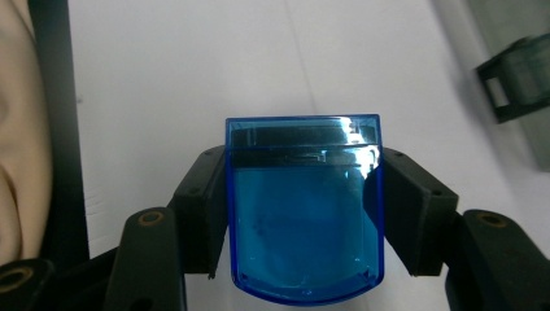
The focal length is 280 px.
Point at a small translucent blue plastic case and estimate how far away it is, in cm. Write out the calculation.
Pixel: (304, 160)
Opposite edges: (229, 212), (381, 209)
Size in the image = sqrt((381 - 229)^2 + (212 - 209)^2) = 152 px
Actual size: about 4.7 cm
Distance from the camera = focal length * actual size / size in the image = 280 * 4.7 / 152 = 8.7 cm
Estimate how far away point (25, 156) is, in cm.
19.1
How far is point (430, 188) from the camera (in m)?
0.072
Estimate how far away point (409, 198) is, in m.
0.078
